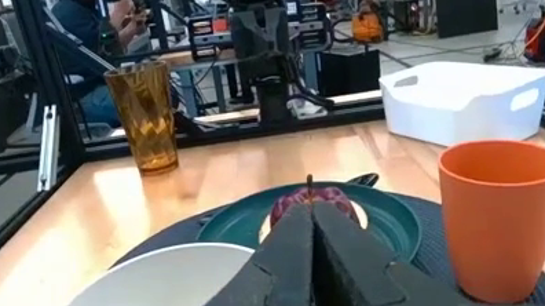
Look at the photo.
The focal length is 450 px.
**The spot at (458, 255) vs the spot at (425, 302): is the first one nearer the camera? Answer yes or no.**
no

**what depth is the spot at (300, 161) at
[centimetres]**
63.3 cm

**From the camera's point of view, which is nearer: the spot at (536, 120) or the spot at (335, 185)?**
the spot at (335, 185)

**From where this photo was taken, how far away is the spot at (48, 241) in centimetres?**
51.2 cm

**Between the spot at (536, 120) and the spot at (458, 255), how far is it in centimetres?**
34.6 cm

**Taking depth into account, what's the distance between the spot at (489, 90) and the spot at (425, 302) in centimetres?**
65.1 cm

